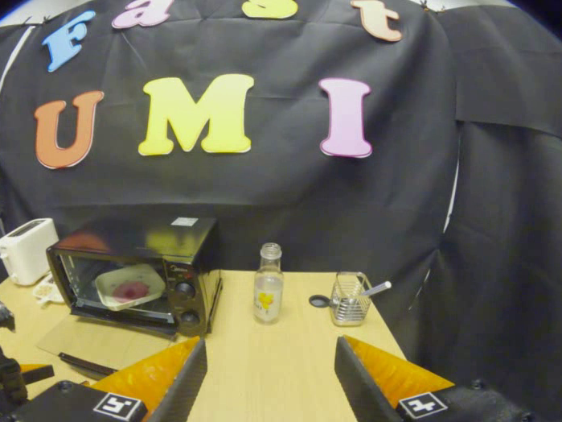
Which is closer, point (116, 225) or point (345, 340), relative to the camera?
point (345, 340)

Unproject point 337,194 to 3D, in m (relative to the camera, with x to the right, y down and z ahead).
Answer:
(0.174, -0.060, 0.788)

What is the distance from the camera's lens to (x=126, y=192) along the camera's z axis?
72.6 cm

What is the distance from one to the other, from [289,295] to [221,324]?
0.656 ft

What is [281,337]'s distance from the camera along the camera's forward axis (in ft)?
1.519

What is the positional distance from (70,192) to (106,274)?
0.455 m

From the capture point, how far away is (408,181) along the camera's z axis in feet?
2.570

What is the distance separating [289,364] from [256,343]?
8.5 cm

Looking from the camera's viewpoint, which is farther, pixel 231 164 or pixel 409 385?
pixel 231 164

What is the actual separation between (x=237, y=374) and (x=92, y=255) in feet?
1.217

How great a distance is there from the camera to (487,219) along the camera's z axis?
0.616m

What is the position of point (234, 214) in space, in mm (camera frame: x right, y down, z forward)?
(-143, 11, 787)

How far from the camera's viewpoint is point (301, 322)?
1.679ft

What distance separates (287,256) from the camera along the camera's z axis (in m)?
0.831

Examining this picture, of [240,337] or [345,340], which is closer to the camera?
[345,340]

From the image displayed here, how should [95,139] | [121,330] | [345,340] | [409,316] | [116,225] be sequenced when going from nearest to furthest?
[345,340]
[121,330]
[116,225]
[95,139]
[409,316]

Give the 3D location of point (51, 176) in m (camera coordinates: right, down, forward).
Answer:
(-0.840, -0.185, 0.663)

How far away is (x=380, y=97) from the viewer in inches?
27.91

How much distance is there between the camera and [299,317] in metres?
0.529

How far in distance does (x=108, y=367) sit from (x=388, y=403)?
0.466 metres

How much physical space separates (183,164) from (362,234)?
2.034 ft

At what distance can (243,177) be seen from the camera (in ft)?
2.497

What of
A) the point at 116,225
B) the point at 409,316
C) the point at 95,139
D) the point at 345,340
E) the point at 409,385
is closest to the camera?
the point at 409,385
